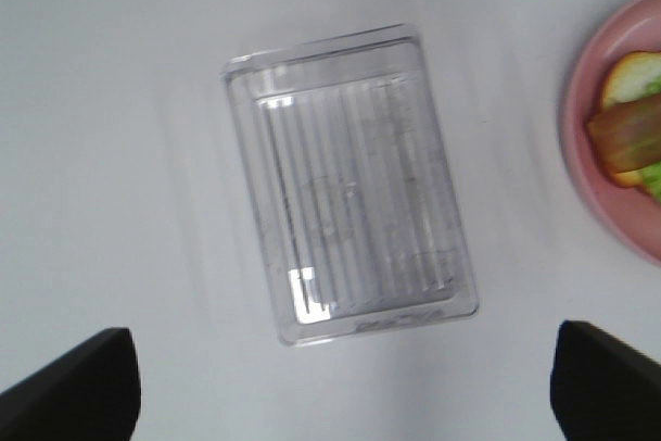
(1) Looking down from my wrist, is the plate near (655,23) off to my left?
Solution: no
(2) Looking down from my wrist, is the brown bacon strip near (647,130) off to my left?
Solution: no
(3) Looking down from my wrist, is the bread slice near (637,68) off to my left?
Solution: no
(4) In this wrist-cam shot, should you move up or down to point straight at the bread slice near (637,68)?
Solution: up
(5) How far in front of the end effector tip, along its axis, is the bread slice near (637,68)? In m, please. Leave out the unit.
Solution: 0.276
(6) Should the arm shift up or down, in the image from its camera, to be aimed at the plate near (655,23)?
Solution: up
